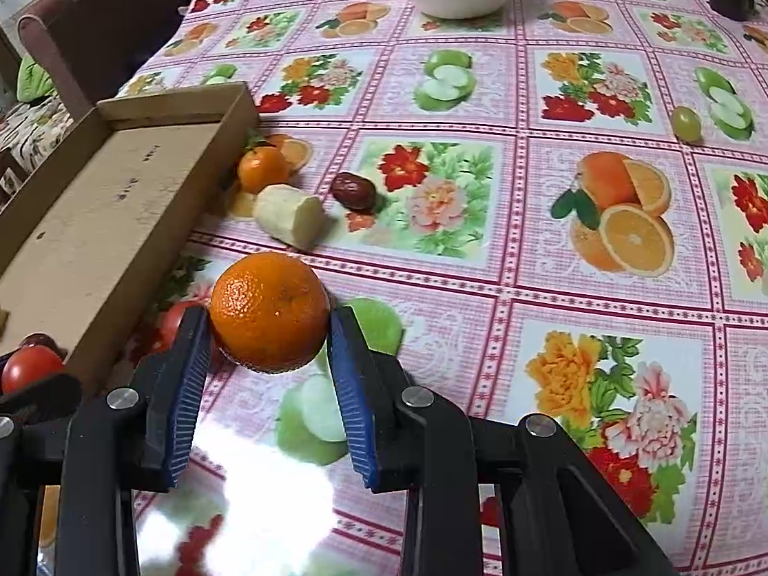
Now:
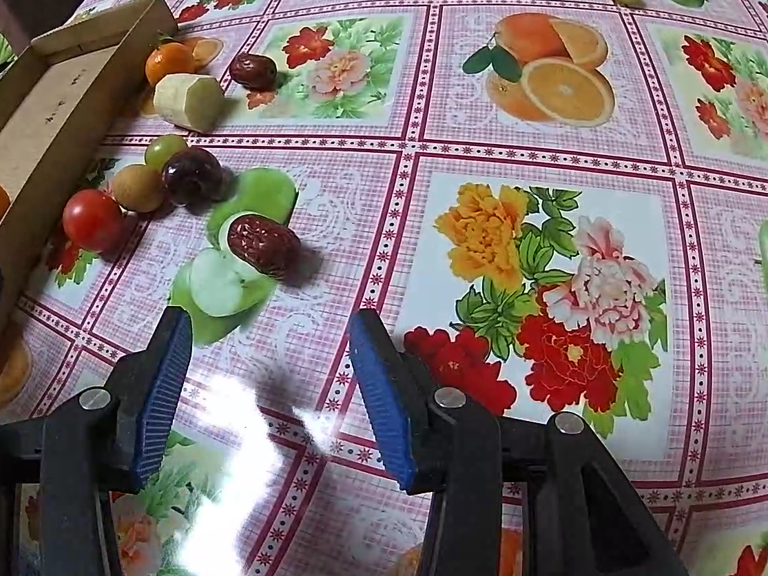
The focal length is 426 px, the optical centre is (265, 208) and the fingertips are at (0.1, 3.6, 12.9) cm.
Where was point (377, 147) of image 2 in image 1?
[477, 290]
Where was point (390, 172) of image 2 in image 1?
[488, 317]
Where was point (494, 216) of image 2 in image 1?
[573, 362]
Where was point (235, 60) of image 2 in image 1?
[336, 177]
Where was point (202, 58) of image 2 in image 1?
[292, 162]
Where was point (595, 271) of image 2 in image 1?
[646, 409]
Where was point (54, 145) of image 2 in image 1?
[148, 242]
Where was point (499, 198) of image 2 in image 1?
[577, 346]
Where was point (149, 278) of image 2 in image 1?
[255, 396]
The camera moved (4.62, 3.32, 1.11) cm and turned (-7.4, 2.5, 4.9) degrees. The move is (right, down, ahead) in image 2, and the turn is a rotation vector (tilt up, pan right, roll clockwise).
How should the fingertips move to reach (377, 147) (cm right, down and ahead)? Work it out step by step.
Match in image 1: (477, 290)
Lens distortion: too large to triangulate
Depth by eye ≈ 17.9 cm
Right of the camera ≈ 4.9 cm
Down from the camera ≈ -2.7 cm
Offset = (right, down, depth) − fingertips = (4.9, -2.7, 17.9) − (0.1, 3.6, 12.9) = (4.8, -6.3, 5.0) cm
Between the fingers? no
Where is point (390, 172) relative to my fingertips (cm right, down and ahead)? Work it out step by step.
Match in image 1: (488, 317)
Lens distortion: too large to triangulate
Depth by eye ≈ 16.9 cm
Right of the camera ≈ 5.1 cm
Down from the camera ≈ -1.5 cm
Offset = (right, down, depth) − fingertips = (5.1, -1.5, 16.9) − (0.1, 3.6, 12.9) = (5.0, -5.1, 4.0) cm
Between the fingers? no
